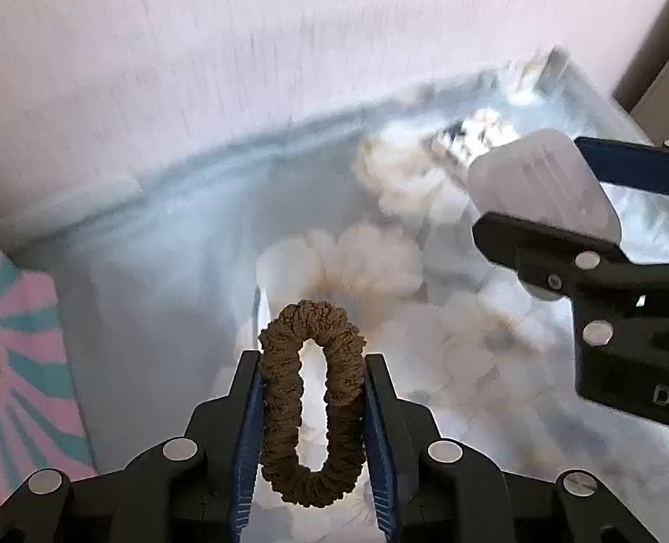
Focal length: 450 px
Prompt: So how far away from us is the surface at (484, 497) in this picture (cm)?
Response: 6.1

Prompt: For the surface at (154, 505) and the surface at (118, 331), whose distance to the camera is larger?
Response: surface at (118, 331)

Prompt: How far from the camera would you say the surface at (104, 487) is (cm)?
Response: 6.6

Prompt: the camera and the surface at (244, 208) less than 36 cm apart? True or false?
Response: true

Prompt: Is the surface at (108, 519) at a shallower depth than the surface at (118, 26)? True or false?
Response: true

